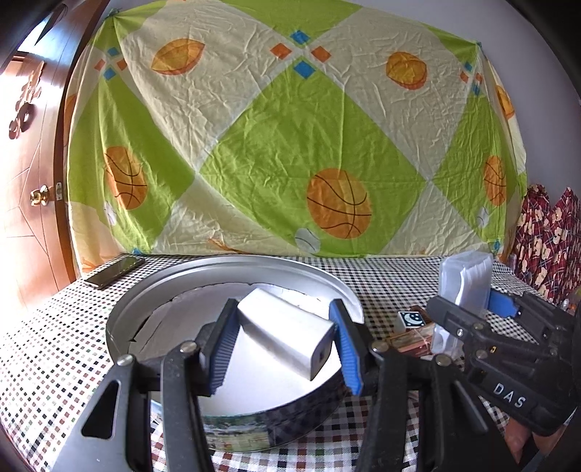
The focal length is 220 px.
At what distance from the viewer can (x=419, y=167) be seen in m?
0.439

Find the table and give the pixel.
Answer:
(44, 349)

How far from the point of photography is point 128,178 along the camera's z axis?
41.7cm

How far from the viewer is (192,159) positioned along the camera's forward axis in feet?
1.415

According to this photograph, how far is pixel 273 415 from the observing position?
10.3cm

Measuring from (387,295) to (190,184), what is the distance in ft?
1.530

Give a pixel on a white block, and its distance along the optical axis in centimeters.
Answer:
(287, 336), 9.4 centimeters

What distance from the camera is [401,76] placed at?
0.362 metres

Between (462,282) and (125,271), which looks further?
(125,271)

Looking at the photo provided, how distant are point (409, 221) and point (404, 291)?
0.687 feet

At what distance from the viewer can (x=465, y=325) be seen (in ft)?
0.306

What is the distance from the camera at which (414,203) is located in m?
0.471

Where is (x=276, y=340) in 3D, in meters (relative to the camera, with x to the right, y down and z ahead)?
(-0.004, 0.043, 0.097)

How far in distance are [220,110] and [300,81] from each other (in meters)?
0.181

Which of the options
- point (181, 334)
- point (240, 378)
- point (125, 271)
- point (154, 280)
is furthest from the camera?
point (125, 271)

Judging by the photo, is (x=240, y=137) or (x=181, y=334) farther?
(x=240, y=137)

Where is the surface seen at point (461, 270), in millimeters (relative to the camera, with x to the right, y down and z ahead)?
(114, 14, 109)

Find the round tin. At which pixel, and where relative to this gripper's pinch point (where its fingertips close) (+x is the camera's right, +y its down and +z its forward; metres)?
(232, 269), offset (-0.081, -0.001, 0.213)

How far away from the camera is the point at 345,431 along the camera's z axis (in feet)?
0.429

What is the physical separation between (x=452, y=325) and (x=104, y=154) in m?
0.681
